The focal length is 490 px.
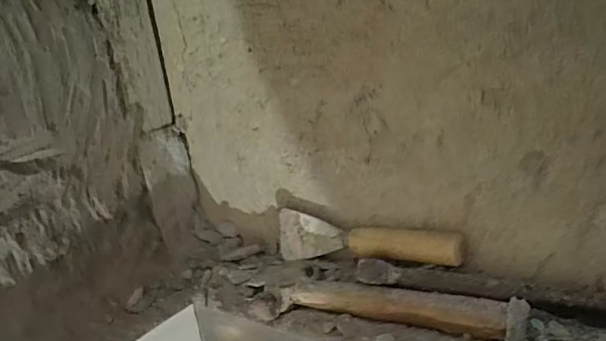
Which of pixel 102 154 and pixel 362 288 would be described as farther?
pixel 102 154

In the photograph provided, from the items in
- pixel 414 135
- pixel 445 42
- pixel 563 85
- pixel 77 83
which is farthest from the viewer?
pixel 77 83

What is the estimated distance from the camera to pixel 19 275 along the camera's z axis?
503mm

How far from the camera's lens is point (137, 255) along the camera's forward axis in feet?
2.037

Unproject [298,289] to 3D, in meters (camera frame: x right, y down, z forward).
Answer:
(-0.005, 0.130, 0.537)

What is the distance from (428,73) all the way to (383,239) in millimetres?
173

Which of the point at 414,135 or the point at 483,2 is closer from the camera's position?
the point at 483,2

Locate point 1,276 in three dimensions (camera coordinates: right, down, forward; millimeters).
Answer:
(-298, 105, 488)

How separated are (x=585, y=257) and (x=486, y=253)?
3.35 inches

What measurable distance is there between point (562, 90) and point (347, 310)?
28.7 centimetres

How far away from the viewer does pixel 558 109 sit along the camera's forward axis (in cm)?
41.5

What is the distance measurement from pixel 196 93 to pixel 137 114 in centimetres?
8.1

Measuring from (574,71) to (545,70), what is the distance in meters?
0.022

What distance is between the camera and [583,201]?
42.3 centimetres

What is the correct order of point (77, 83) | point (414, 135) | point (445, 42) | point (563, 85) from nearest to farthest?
1. point (563, 85)
2. point (445, 42)
3. point (414, 135)
4. point (77, 83)

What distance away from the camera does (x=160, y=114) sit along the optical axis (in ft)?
2.213

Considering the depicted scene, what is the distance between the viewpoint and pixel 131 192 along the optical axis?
0.623m

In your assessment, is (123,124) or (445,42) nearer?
(445,42)

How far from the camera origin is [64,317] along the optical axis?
530 mm

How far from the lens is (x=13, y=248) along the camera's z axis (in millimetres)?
498

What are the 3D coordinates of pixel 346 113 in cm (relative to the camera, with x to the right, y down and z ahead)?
(4.7, -6.2, 53.6)

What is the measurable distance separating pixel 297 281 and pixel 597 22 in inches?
14.52

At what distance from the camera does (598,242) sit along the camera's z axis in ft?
1.398
